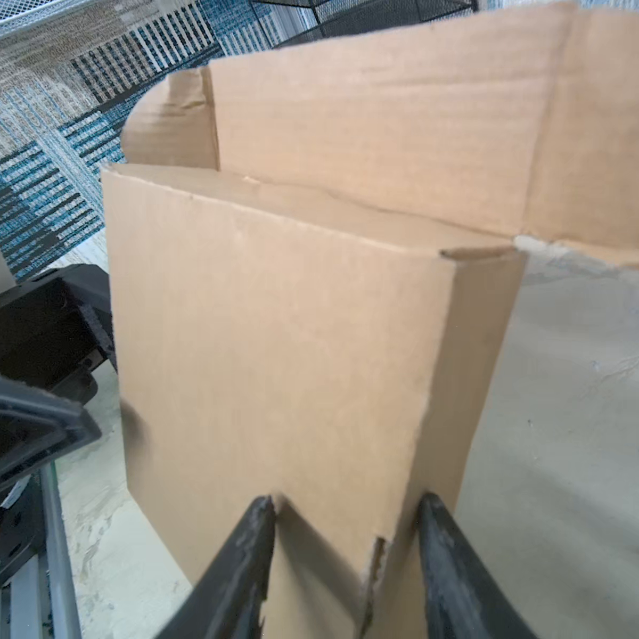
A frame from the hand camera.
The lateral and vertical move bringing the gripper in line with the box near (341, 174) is 0.1cm to the right and 7.5cm up.
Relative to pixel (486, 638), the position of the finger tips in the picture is higher.
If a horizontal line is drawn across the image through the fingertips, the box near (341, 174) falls above it.
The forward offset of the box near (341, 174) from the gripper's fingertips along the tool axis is 4.7cm.
